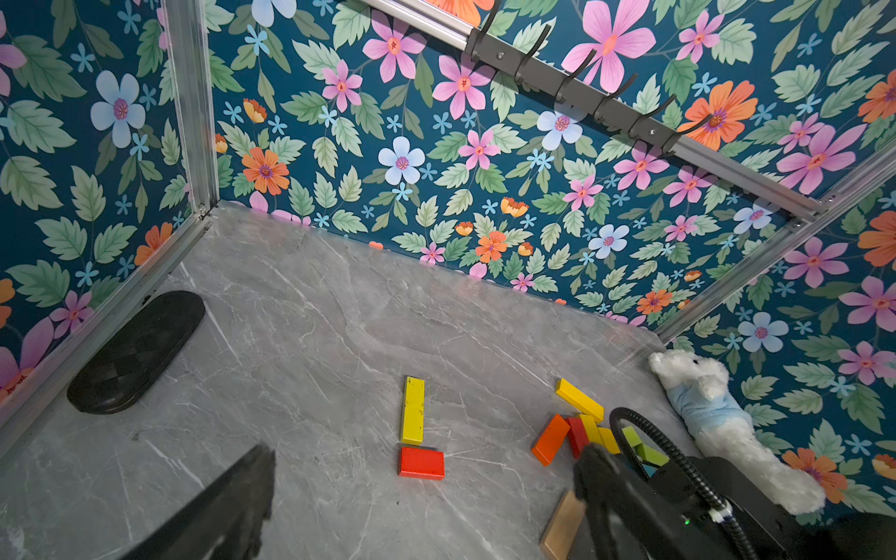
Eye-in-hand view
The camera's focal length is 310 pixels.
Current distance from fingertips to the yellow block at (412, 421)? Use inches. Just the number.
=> 14.5
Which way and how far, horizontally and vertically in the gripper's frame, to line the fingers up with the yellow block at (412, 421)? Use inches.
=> left: 1.2 / down: 10.8
